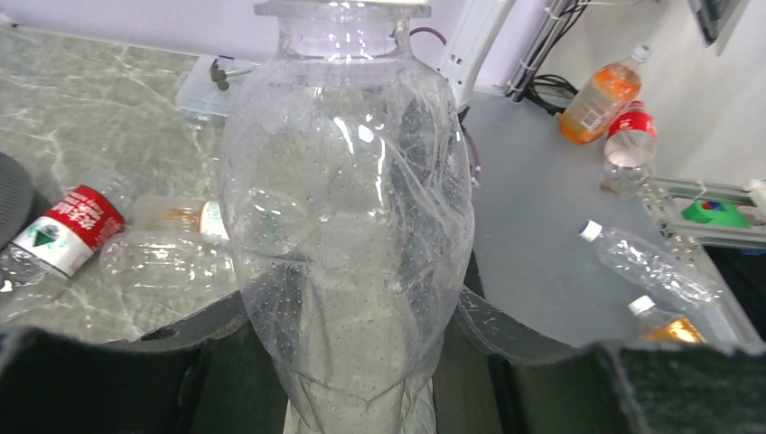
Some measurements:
Cropping slivers off the image's upper edge, which object is lost sooner, the orange bottle at (607, 94) or the white cap at (592, 228)?
the orange bottle
With y measured downward from the top of the image, whose center has the higher y number, the orange bottle at (607, 94) or the white cap at (592, 228)?
the white cap
